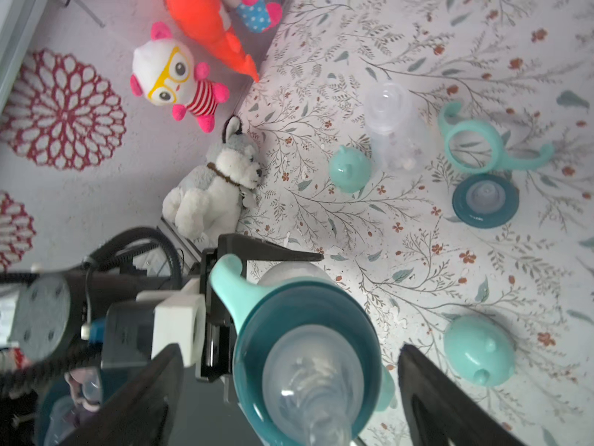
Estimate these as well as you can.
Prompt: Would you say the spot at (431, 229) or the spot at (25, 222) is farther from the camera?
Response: the spot at (25, 222)

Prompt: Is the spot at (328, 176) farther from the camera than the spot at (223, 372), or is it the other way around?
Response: the spot at (328, 176)

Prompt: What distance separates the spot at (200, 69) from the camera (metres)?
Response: around 0.510 m

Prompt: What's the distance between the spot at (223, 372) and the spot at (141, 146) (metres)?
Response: around 0.586 m

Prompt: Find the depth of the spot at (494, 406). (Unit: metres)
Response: around 0.296 m

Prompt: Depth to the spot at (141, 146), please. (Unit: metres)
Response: around 0.595 m

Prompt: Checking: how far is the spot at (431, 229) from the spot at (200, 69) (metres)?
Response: around 0.521 m

